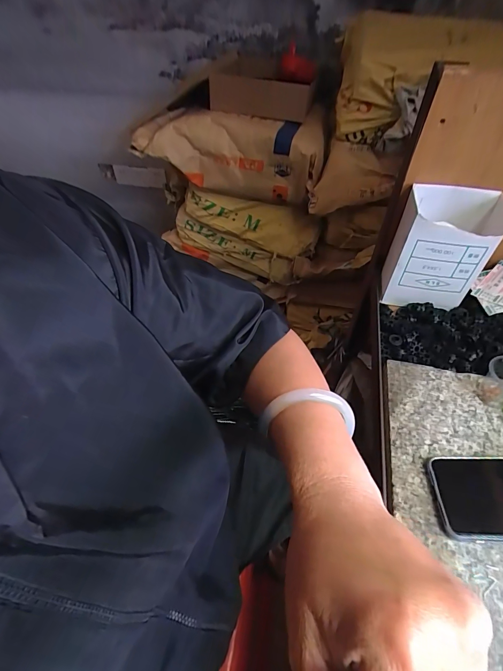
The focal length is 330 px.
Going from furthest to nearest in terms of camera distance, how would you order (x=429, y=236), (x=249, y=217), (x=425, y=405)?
1. (x=249, y=217)
2. (x=429, y=236)
3. (x=425, y=405)

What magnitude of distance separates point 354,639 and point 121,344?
179 mm

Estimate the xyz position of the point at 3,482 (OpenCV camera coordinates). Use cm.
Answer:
(-11.2, 6.6, 14.9)

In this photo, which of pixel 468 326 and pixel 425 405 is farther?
pixel 468 326

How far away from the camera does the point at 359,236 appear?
1.02m

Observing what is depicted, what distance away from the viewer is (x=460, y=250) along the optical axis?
45.1 cm

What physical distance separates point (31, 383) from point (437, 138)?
0.51 metres

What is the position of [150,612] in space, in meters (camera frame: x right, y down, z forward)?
(-0.079, 0.218, 0.260)

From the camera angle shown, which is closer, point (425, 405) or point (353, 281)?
point (425, 405)

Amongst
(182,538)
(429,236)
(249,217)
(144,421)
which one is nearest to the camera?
(144,421)

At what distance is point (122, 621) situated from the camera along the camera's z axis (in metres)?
0.23

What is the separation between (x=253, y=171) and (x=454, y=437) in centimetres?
83.6

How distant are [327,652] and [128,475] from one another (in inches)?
5.75

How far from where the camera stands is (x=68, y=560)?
18.3 cm

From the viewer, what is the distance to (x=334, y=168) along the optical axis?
0.87 meters

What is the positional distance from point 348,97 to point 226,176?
1.209ft

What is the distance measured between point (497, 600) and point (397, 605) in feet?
0.87

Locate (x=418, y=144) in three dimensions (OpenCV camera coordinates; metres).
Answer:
(0.221, -0.253, 0.437)

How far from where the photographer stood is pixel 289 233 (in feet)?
3.46

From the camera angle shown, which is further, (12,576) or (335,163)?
(335,163)

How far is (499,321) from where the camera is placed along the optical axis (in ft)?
1.55

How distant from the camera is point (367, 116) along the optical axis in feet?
2.75

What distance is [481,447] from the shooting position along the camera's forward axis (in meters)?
0.36
